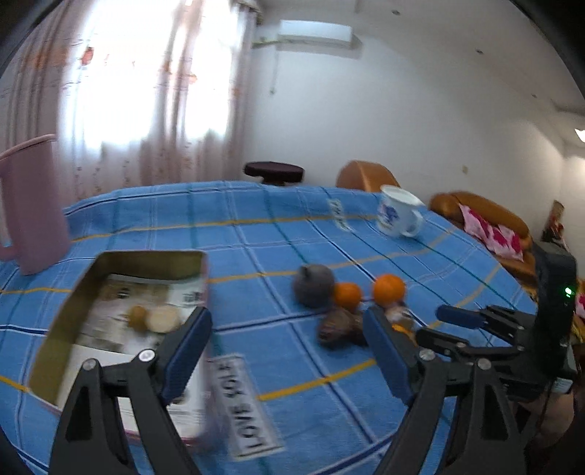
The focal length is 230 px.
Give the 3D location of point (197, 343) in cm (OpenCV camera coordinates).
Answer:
(-4.0, 4.2, 8.9)

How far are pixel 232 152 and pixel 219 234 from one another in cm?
214.9

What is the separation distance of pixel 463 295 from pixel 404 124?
251.3 centimetres

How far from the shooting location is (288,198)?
1.501 feet

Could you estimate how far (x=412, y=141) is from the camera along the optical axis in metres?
2.073

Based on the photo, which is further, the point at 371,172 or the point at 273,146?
the point at 273,146

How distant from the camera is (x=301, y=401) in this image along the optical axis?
0.147 metres

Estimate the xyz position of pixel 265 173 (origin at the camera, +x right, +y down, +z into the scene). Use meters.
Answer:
(-0.194, -0.722, 2.024)

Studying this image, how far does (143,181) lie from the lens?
114.3 centimetres

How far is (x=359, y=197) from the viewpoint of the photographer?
1.748ft

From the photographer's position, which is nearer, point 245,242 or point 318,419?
point 318,419

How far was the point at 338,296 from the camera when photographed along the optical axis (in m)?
0.240

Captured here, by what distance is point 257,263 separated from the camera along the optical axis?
31.1 centimetres

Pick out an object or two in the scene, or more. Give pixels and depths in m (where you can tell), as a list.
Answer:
- blue checked tablecloth (256,234): 0.386 m
- small tan fruit (138,317): 0.169 m
- pale pink plastic jug (35,205)
- grey fuzzy round fruit (314,286): 0.231 m
- pale round fruit (163,319): 0.165 m
- open rectangular tin box (121,322): 0.178 m

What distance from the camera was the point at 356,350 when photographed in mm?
199

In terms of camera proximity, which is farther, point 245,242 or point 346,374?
point 245,242

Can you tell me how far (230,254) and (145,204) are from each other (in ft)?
0.693

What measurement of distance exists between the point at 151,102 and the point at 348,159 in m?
2.066
